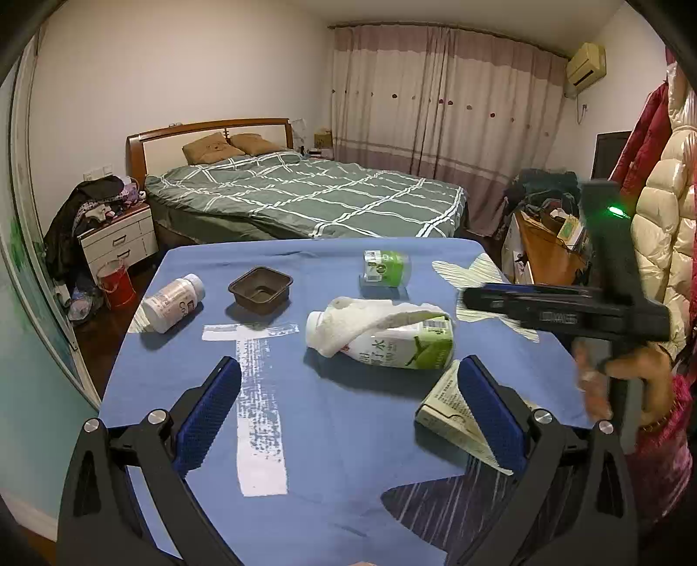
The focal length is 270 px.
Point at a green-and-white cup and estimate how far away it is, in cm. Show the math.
Position in the image: (386, 268)
Endpoints: (363, 267), (408, 272)
Size in the image = sqrt((408 - 363)^2 + (272 - 267)^2) = 45 px
Actual size: about 6.7 cm
Depth = focal length * actual size / size in the image = 270 * 6.7 / 45 = 40.2 cm
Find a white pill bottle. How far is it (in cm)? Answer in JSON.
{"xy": [174, 303], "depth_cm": 27.3}
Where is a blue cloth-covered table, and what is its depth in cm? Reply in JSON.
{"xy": [330, 435], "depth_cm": 20.6}
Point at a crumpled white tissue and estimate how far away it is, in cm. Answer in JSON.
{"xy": [370, 318], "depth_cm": 26.0}
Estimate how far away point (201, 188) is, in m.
1.436
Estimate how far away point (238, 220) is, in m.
1.126
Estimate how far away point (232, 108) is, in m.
2.011
